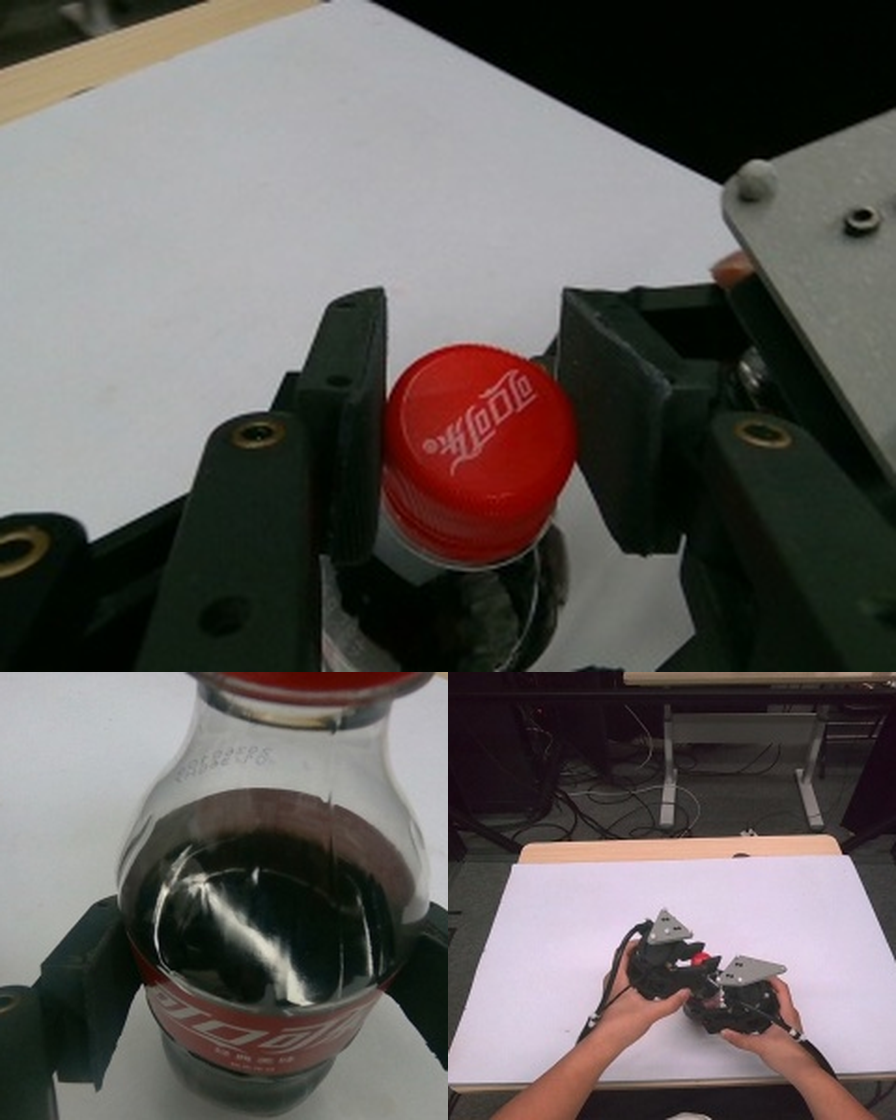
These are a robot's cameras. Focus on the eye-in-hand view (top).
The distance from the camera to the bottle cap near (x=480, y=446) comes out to 9.0 cm.
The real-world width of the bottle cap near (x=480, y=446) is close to 2.8 cm.
